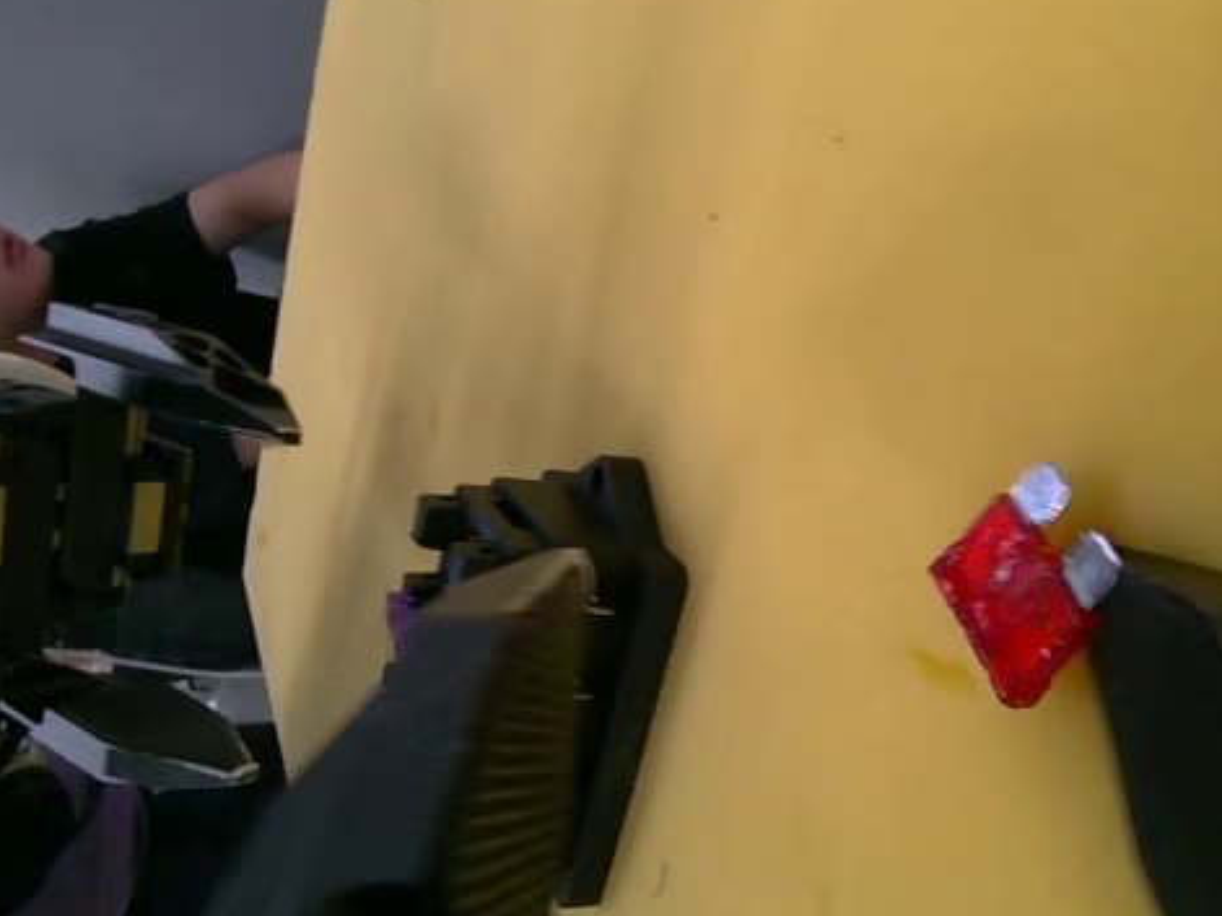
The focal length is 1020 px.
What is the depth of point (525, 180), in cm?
23.4
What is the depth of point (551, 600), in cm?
9.1
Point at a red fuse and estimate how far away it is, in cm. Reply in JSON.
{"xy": [1018, 600], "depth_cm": 9.6}
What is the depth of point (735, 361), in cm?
15.2
